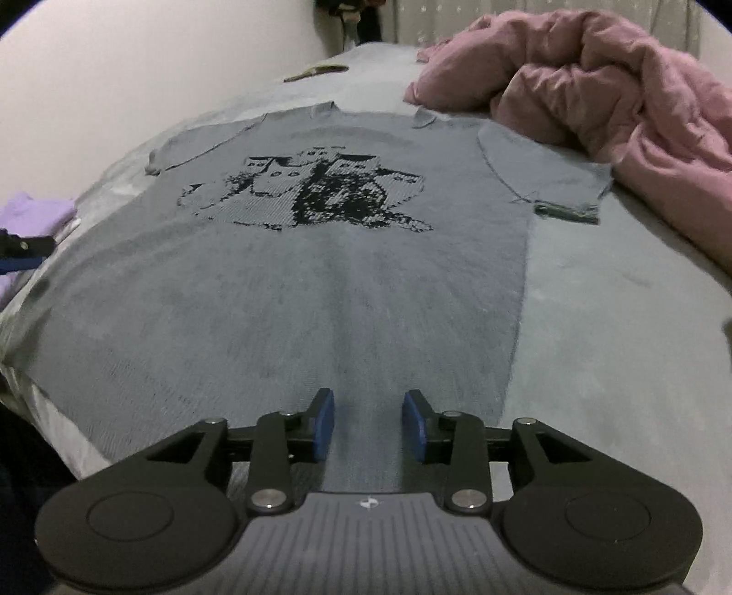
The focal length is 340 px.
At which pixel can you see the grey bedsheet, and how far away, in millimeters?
(618, 348), 180 millimeters

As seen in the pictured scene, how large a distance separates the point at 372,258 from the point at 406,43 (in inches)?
99.54

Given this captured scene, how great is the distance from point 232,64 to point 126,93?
0.654 m

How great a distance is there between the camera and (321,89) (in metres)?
0.669

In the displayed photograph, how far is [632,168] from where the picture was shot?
0.850 feet

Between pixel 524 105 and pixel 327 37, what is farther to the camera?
pixel 327 37

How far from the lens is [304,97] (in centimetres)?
62.8

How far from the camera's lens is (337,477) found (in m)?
0.148

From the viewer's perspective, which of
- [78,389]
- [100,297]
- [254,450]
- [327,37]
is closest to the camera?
[254,450]

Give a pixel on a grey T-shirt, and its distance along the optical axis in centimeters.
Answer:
(320, 284), 22.9 centimeters

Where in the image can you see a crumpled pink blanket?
(609,96)

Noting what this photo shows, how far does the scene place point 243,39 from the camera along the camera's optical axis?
1260 mm

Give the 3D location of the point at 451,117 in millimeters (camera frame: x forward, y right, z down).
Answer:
(475, 137, -329)

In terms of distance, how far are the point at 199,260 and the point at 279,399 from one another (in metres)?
0.162

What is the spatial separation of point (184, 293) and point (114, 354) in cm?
7.4

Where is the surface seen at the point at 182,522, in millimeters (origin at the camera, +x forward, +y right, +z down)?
(45, -32, 36)

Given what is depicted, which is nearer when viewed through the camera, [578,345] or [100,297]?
[578,345]

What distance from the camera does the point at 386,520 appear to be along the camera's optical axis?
0.172 ft

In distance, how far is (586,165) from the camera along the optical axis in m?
0.322

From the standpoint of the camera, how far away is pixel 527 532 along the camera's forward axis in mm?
44
